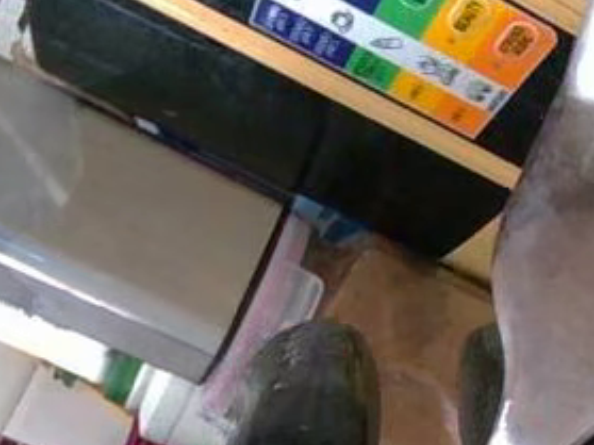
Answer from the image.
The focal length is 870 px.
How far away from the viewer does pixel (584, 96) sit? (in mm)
77 mm
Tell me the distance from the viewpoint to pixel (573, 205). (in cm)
7.4 cm
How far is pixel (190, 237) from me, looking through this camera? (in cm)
43.3 cm
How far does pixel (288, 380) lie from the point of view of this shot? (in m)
0.080 m
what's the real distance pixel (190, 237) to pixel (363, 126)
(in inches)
4.6 in
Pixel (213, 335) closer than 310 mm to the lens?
No
